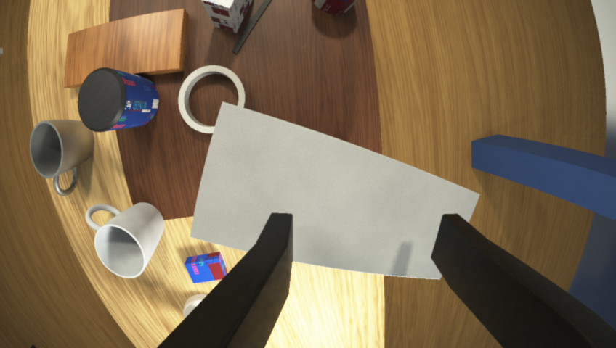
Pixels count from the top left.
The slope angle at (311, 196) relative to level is 0 deg.
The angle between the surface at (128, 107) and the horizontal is 89 deg.
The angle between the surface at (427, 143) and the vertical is 90 deg.
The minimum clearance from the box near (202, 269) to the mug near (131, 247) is 5 centimetres.
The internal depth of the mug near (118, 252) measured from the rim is 9 centimetres.
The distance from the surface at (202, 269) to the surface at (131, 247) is 12 centimetres.
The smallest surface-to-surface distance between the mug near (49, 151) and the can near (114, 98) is 6 centimetres.
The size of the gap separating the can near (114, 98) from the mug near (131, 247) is 11 centimetres.
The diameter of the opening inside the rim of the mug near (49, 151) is 7 centimetres.
